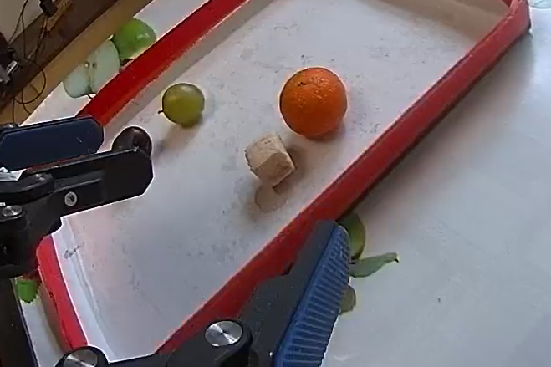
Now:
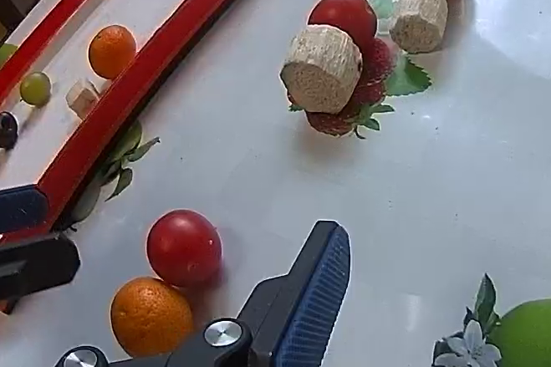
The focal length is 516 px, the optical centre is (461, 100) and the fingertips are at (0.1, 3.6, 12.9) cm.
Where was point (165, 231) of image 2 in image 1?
out of view
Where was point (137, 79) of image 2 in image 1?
[371, 167]
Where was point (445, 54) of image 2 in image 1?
out of view
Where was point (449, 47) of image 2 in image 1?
out of view
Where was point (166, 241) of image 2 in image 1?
out of view
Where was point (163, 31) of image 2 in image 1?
[415, 111]
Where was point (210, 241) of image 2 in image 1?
out of view
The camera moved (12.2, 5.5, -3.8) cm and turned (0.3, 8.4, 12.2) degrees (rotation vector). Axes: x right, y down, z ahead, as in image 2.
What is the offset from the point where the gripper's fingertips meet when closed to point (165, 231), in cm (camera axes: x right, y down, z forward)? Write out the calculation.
Match in image 1: out of view, so can't triangulate
Estimated depth ~ 17.4 cm
Right of the camera ~ -11.7 cm
Down from the camera ~ 5.1 cm
Offset = (right, down, depth) - fingertips = (-11.7, 5.1, 17.4) - (0.1, 3.6, 12.9) = (-11.8, 1.5, 4.5) cm
Between the fingers? no
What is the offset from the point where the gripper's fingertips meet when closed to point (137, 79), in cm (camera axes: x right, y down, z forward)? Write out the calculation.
Match in image 1: (371, 167)
Lens distortion: too large to triangulate
Estimated depth ~ 25.7 cm
Right of the camera ~ -18.9 cm
Down from the camera ~ -1.2 cm
Offset = (right, down, depth) - fingertips = (-18.9, -1.2, 25.7) - (0.1, 3.6, 12.9) = (-19.0, -4.8, 12.8) cm
Between the fingers? no
